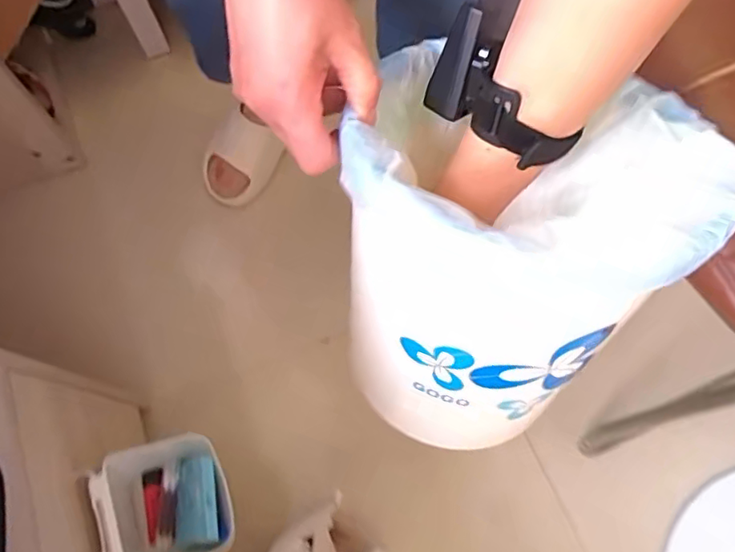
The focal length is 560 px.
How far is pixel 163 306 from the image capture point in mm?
988

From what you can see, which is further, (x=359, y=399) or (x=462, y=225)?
(x=359, y=399)

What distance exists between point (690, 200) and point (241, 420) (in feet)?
2.97

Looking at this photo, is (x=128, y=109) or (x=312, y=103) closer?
(x=312, y=103)

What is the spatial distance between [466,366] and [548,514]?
0.79m

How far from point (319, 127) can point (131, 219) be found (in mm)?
716

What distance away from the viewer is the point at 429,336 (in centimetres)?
34.6

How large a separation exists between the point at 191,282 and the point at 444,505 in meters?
0.64

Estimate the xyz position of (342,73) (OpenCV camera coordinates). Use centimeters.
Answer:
(-1.3, -11.0, 30.8)

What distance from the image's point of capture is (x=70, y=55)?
3.254 ft

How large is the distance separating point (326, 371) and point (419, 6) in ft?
2.57

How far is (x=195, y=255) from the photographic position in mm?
1029

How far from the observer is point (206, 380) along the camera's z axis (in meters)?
1.03

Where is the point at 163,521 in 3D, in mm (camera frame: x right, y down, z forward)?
(-222, 269, 607)

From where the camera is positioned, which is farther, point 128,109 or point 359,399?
point 359,399

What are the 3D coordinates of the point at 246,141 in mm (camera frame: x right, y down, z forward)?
(-187, -207, 870)

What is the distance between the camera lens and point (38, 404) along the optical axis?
505mm

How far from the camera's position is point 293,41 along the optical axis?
0.932ft

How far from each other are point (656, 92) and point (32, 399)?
554 millimetres

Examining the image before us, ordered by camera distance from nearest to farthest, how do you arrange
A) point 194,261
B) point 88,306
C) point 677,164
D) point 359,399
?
point 677,164
point 88,306
point 194,261
point 359,399

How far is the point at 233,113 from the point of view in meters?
0.86

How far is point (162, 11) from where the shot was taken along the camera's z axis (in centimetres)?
93.9

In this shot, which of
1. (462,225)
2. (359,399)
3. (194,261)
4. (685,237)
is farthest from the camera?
(359,399)
